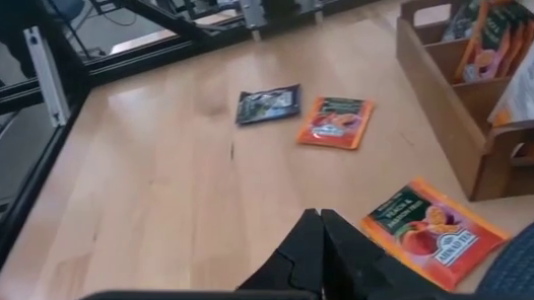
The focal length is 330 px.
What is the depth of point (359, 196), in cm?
26.8
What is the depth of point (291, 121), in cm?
36.2
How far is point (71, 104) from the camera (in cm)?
51.3
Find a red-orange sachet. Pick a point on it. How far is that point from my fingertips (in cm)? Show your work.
Where the fingertips would meet: pixel (317, 234), depth ~ 10.9 cm
Red-orange sachet: pixel (333, 128), depth ~ 33.1 cm
Ahead = object depth - fingertip depth = 33.1 - 10.9 = 22.2 cm
Right of the fingertips ~ 3.8 cm
Down from the fingertips ~ -6.9 cm
Distance = sqrt(ahead**2 + right**2 + down**2) = sqrt(22.2**2 + 3.8**2 + (-6.9)**2) = 23.6 cm
